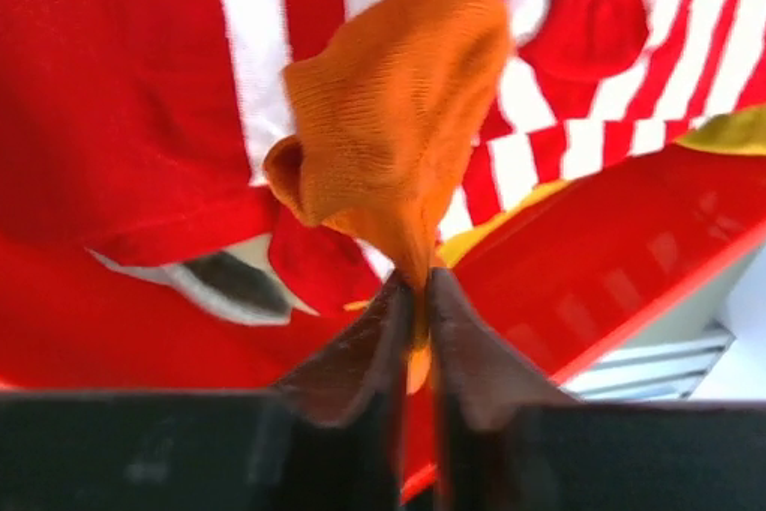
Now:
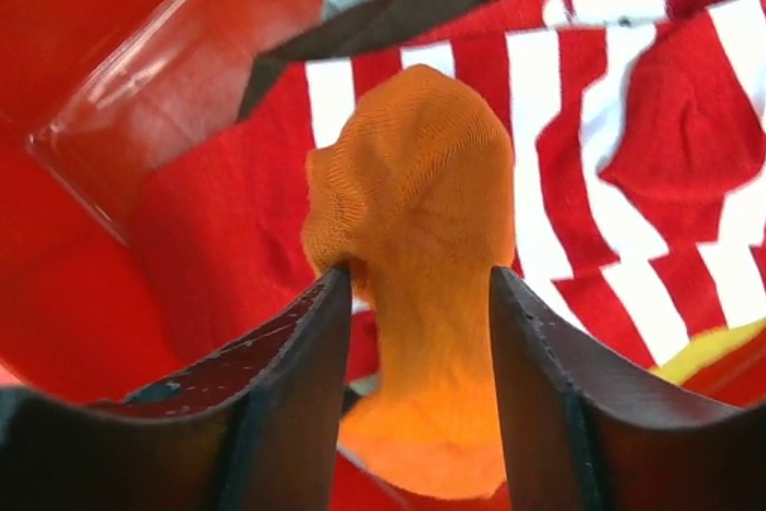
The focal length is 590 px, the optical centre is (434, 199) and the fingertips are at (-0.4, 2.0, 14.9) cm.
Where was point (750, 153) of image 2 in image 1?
[634, 44]
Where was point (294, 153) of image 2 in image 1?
out of view
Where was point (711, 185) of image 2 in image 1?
[600, 69]
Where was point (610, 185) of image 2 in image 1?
[525, 61]
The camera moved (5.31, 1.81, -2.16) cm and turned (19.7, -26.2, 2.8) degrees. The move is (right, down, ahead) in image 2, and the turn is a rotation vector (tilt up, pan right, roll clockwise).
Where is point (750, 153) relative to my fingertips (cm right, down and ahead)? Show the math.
In image 1: (634, 44)
Lens distortion: small
Corrected for the turn = (634, 44) rotated by (-19.7, 26.2, -2.8) degrees = (1000, 218)
Parallax in x = 1000 - 750 = 250 px
Pixels from centre = 1000 - 434 = 566 px
Depth = (focal length * move right - pixels from centre * move ahead) / parallax = (590 * 5.31 - 566 * (-2.16)) / 250 = (3132.9 - (-1222.56)) / 250 = 4355.46 / 250 = 17.4 cm
Right of the camera = (x - centre x) * depth / focal length = (750 - 434) * 17.4 / 590 = 9.3 cm
Down from the camera = (y - centre y) * depth / focal length = (153 - 199) * 17.4 / 590 = -1.4 cm
From the fingertips = (right, down, depth) - fingertips = (9.3, -1.4, 17.4) - (-0.4, 2.0, 14.9) = (9.7, -3.4, 2.5) cm
Between the fingers? no
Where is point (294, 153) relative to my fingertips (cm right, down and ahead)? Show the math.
In image 1: out of view, so can't triangulate
Depth by eye ≈ 18.1 cm
Right of the camera = (x - centre x) * depth / focal length = (294 - 434) * 18.1 / 590 = -4.3 cm
Down from the camera = (y - centre y) * depth / focal length = (153 - 199) * 18.1 / 590 = -1.4 cm
From the fingertips = (right, down, depth) - fingertips = (-4.3, -1.4, 18.1) - (-0.4, 2.0, 14.9) = (-3.9, -3.4, 3.2) cm
Between the fingers? no
